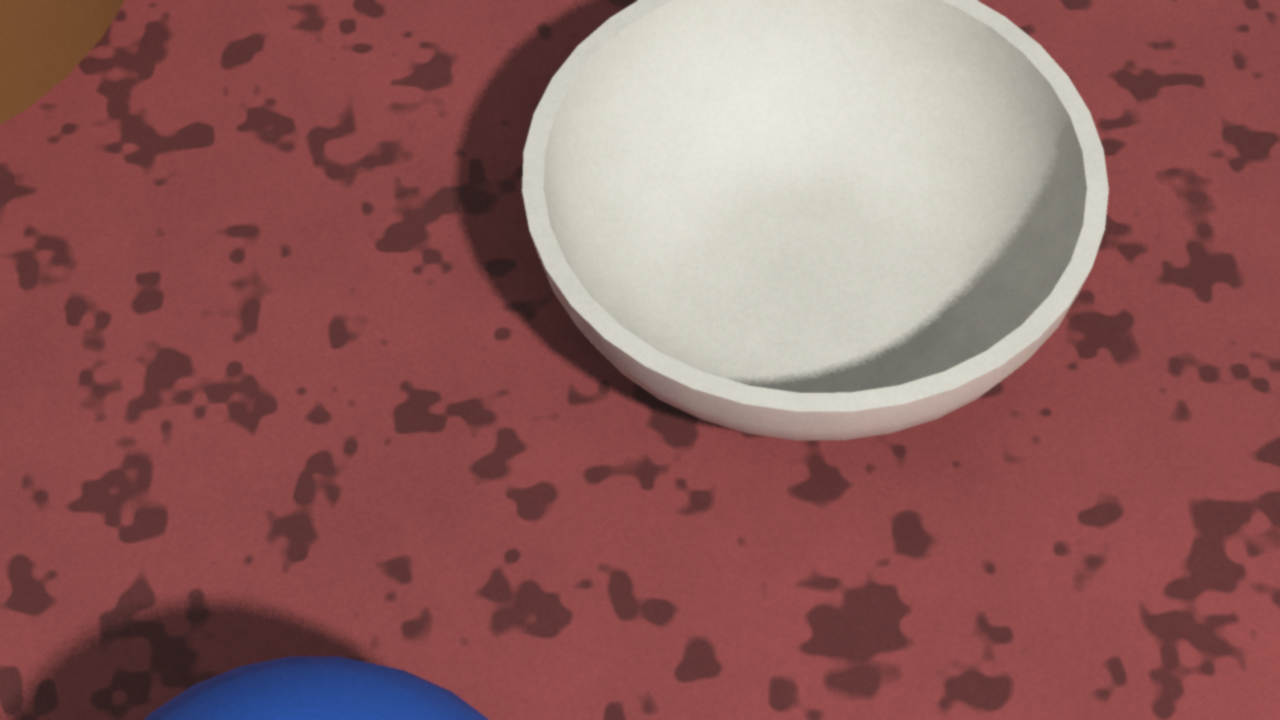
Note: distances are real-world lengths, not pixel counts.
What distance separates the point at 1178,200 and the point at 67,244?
0.170 meters

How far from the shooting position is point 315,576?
35.6 cm

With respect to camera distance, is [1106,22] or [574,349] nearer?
[574,349]

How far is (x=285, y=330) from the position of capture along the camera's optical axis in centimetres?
38.0

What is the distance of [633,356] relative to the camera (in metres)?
0.342

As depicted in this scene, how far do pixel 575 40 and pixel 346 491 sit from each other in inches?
3.59

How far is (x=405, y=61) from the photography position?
411 millimetres

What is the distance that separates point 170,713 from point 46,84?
0.153m

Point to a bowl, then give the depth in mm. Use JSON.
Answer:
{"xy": [814, 206], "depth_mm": 388}

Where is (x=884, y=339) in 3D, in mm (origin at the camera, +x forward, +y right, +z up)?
(373, 36, 3)

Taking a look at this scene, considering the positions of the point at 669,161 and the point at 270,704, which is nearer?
the point at 270,704

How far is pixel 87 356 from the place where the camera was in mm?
378

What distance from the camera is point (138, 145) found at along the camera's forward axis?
1.316 ft

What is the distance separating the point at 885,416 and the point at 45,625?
118 millimetres

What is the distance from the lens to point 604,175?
38.0 centimetres

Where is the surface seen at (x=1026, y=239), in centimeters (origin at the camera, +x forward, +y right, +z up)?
(37.3, 5.6, 1.8)

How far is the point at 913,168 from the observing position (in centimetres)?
38.9

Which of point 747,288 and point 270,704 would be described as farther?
point 747,288
